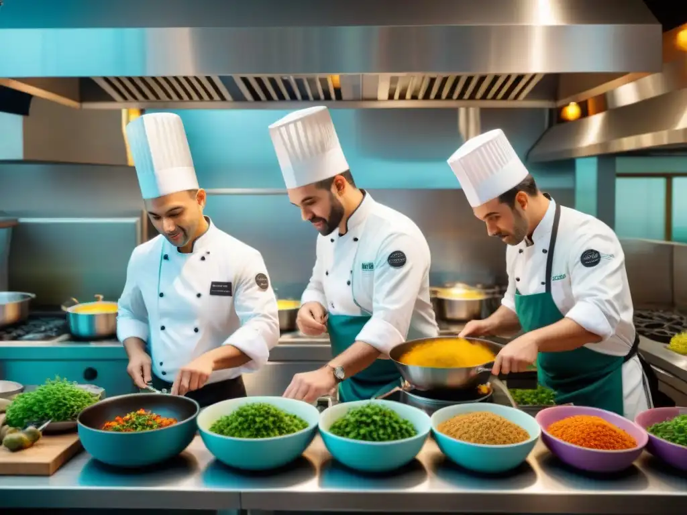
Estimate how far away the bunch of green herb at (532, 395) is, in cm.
231.8
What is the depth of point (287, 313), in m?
3.535
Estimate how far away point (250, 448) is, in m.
1.386
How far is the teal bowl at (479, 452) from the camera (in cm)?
136.8
